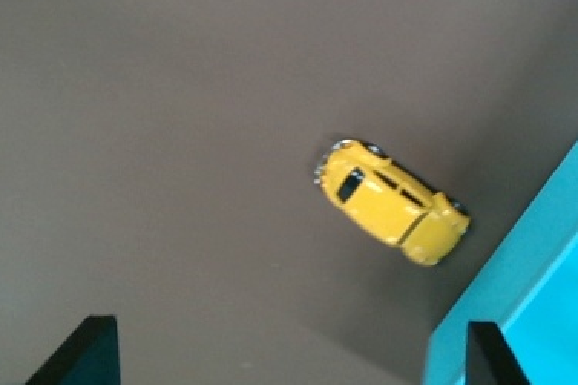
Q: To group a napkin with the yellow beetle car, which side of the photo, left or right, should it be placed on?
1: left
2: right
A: 2
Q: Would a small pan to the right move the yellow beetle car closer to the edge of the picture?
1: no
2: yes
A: 1
